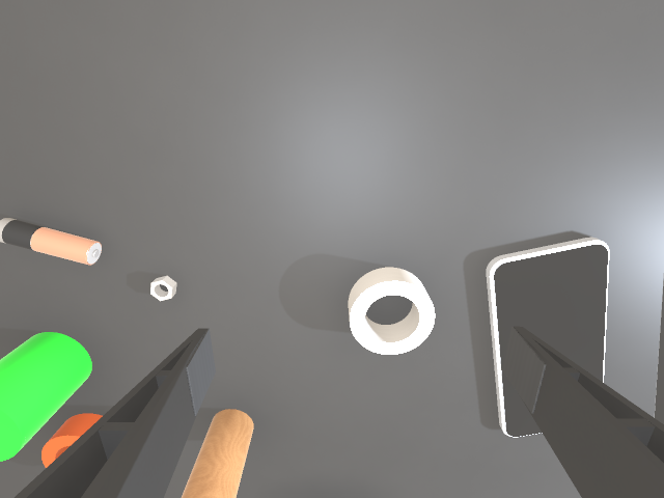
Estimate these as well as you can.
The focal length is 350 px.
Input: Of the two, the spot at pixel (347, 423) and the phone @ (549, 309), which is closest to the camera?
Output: phone @ (549, 309)
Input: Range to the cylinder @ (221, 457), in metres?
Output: 0.218
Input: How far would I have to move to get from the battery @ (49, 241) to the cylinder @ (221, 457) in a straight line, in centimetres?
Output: 16.2
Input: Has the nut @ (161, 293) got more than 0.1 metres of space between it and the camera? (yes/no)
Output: Yes
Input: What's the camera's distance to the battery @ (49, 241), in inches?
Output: 7.7
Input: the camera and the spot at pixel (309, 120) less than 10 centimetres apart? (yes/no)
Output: No
